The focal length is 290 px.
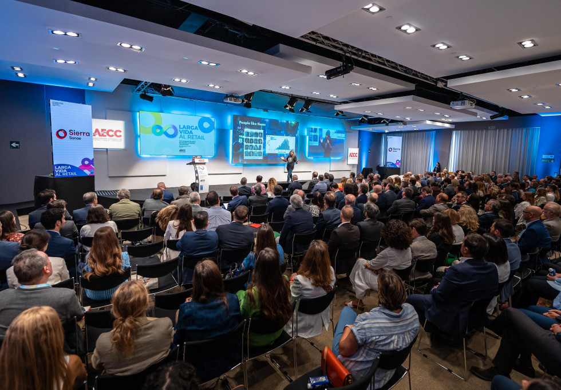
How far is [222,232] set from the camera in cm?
384

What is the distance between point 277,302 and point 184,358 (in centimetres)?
75

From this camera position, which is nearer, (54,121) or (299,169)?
(54,121)

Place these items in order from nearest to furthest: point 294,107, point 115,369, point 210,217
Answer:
point 115,369 → point 210,217 → point 294,107

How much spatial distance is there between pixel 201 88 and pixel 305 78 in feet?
10.9

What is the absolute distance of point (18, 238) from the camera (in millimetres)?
3508

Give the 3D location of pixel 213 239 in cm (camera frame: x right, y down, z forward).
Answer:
(-83, 55, 359)

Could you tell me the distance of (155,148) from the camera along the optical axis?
36.0 feet

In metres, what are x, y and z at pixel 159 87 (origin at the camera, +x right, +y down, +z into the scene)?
(-3.97, -3.53, 9.56)

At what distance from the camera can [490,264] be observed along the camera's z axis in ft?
8.73

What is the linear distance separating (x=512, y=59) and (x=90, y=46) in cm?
826

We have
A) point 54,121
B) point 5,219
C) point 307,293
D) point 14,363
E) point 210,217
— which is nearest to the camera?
point 14,363

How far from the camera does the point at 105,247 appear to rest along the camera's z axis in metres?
2.85

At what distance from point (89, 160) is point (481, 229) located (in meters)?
9.58

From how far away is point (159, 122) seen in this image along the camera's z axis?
10953 millimetres

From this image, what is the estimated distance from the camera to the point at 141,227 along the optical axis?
6391 millimetres

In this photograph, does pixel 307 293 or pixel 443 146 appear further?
pixel 443 146

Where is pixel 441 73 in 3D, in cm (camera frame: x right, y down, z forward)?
(392, -296, 708)

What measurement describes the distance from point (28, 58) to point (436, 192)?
926 centimetres

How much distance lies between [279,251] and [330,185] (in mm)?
5469

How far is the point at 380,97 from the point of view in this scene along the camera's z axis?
35.8ft

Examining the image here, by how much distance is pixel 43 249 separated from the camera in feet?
9.45

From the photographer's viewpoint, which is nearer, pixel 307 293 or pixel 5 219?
pixel 307 293
